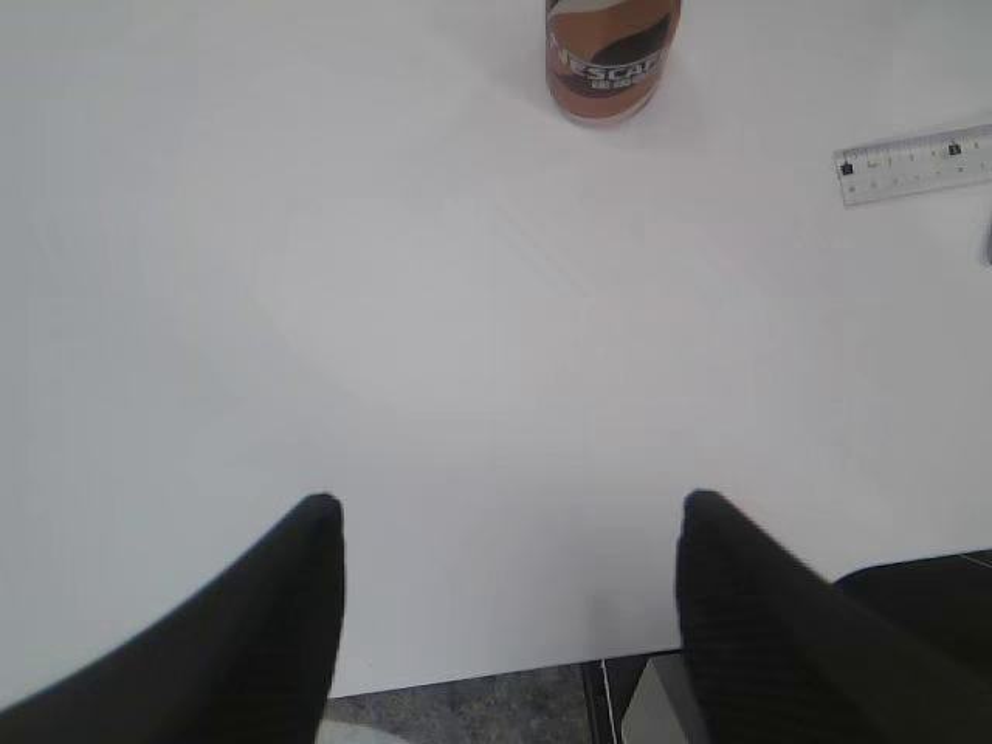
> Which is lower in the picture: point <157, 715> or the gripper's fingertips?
Point <157, 715>.
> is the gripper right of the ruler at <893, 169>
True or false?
False.
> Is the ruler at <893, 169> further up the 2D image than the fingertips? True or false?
True.
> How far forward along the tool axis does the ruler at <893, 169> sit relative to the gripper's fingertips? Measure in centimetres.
Roughly 29 cm.
